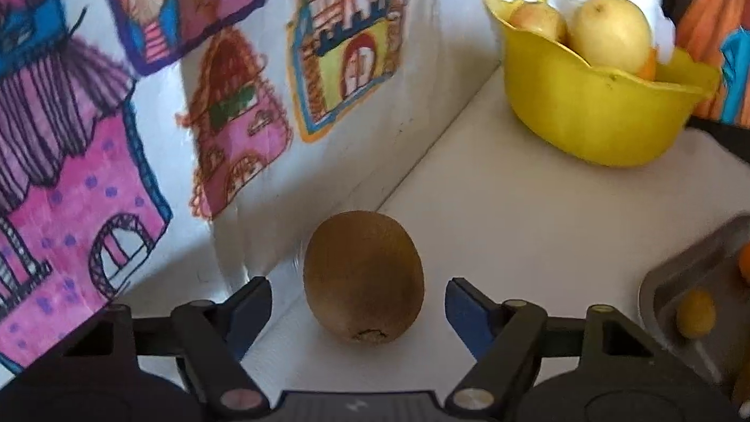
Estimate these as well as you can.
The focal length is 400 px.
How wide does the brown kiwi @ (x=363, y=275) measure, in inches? That'd be about 1.9 in.
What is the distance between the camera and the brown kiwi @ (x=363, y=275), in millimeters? Maybe 148 mm.
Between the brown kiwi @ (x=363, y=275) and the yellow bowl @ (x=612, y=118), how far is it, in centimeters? Best guess: 20.6 cm.
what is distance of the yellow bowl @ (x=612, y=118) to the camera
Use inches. The depth is 8.9 in.
